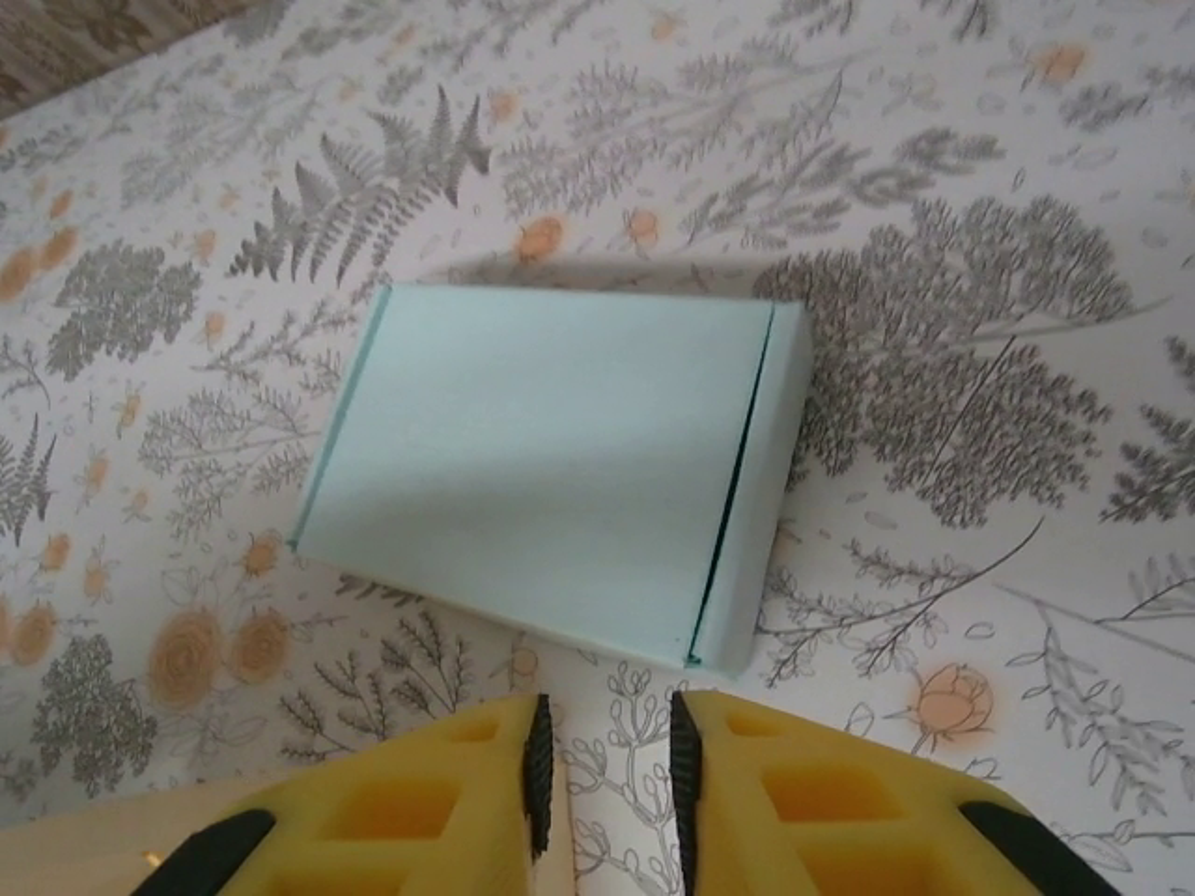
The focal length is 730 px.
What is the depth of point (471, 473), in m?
0.22
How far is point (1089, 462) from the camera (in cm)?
19.7
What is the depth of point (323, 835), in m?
0.06
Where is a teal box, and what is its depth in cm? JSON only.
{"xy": [557, 465], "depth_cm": 21.1}
